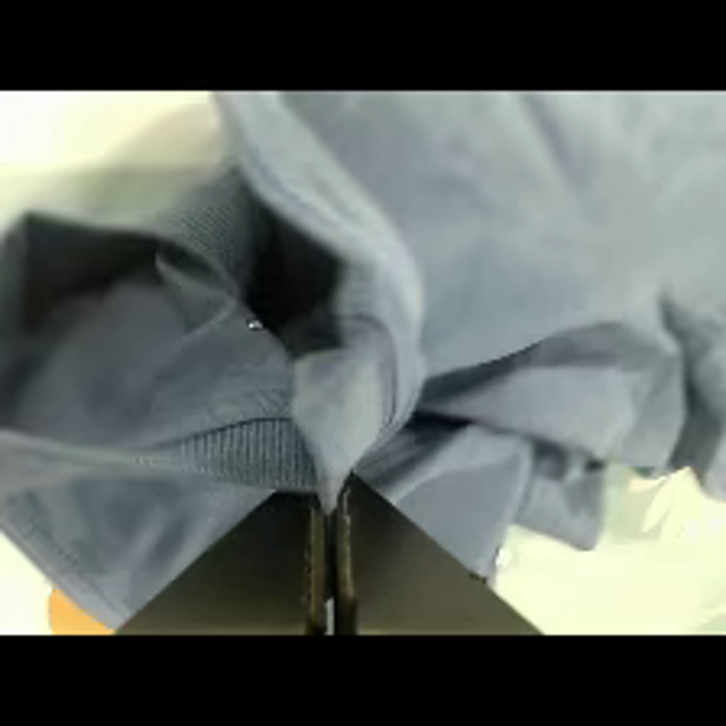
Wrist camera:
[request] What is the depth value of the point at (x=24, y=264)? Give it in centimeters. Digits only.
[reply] 21.3
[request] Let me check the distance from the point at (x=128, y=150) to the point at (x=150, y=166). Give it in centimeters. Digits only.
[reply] 0.8
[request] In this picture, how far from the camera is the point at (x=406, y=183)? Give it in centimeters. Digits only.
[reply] 27.3
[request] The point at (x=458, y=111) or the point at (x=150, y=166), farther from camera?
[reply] point at (x=458, y=111)
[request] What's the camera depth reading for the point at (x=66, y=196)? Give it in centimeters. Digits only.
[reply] 21.9
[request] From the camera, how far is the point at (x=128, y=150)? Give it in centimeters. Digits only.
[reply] 22.6
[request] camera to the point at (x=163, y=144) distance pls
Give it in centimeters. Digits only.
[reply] 23.1
